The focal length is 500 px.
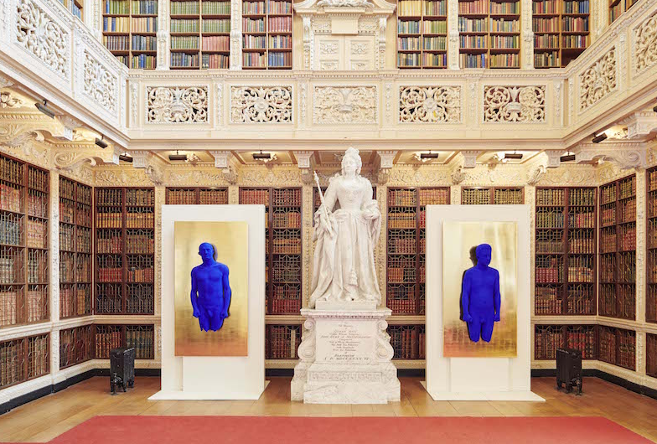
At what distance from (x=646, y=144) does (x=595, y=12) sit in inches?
79.3

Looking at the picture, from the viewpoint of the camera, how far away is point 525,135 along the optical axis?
18.7 feet

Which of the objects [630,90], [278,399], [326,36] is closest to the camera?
[630,90]

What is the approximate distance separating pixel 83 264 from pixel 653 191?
23.3 ft

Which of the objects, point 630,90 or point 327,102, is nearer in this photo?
point 630,90

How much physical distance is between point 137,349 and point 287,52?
4.51m

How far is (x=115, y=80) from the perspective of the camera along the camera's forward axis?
5635 millimetres

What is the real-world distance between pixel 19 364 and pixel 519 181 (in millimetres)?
6452

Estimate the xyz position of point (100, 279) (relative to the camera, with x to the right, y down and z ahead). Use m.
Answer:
(-3.11, 0.79, 6.84)

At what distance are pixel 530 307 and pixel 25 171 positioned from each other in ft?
19.4

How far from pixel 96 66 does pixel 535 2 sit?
548 centimetres

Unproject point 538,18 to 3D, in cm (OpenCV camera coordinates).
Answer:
(278, -270, 666)

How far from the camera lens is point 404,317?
6.73 m

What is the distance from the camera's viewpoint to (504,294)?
18.5 feet

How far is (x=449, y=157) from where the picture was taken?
21.6 feet

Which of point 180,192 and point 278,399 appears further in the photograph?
point 180,192

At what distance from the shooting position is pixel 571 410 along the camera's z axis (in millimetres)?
4927

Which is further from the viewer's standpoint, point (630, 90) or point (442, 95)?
point (442, 95)

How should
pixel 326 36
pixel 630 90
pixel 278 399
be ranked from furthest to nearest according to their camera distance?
1. pixel 326 36
2. pixel 278 399
3. pixel 630 90

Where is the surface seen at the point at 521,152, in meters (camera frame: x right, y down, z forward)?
(2.37, -0.85, 6.08)

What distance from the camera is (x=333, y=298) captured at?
5.49 m

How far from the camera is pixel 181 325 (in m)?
5.62

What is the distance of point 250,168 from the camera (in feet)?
23.0
